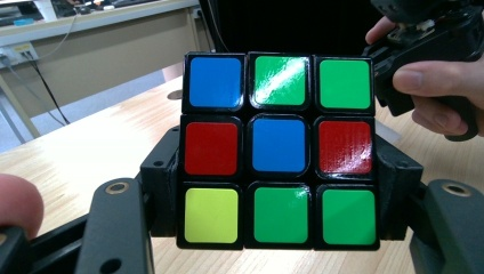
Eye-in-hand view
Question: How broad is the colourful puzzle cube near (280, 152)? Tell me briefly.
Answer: Close to 0.062 m.

